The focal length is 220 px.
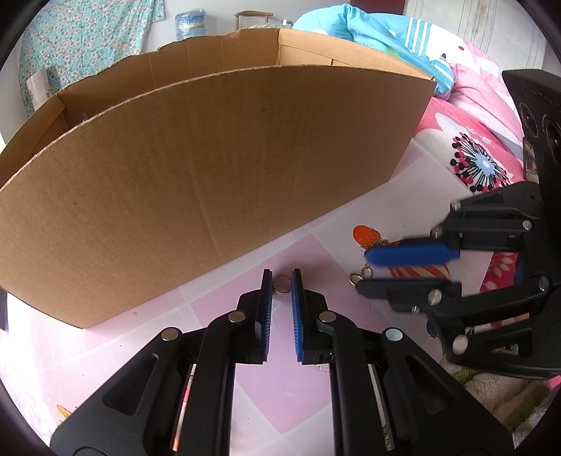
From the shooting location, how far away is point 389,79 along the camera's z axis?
79 mm

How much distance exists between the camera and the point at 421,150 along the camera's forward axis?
0.252 meters

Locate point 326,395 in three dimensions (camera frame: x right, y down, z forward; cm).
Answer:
(2.7, 10.0, 9.6)

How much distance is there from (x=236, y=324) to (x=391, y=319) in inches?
4.31

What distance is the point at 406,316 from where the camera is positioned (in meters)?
0.126

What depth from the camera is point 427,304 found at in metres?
0.082

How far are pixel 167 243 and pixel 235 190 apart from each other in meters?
0.041

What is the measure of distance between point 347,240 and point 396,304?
68mm

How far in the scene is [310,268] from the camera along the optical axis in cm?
14.5

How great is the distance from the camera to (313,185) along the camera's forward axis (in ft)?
0.397

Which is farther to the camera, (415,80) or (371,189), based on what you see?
(371,189)

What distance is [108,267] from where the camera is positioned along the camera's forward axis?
0.076 m

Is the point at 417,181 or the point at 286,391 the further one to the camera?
the point at 417,181

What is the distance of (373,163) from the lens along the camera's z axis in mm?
144

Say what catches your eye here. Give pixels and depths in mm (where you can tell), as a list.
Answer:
- small gold ring (281, 284)
- patterned sheet (281, 379): 102 mm
- cardboard box (217, 182): 80 mm

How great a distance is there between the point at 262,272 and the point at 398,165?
0.196m

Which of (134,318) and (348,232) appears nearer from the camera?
(134,318)

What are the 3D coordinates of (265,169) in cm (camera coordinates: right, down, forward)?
(-0.7, -2.3, 8.9)
